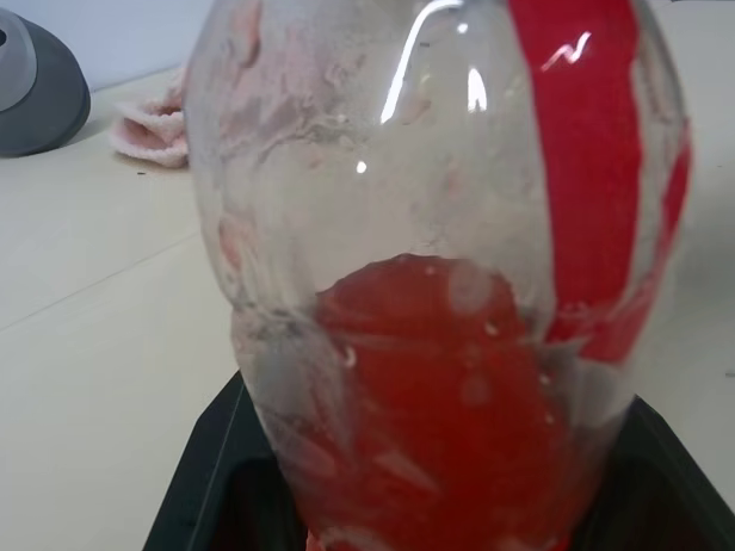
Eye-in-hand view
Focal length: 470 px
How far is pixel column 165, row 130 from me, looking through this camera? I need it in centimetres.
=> 31.9
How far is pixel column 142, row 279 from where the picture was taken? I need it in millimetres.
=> 236
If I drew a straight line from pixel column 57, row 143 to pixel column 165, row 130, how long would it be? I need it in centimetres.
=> 14.7
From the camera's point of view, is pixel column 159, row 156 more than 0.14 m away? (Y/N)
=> Y
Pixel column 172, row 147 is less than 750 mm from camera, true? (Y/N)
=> Y
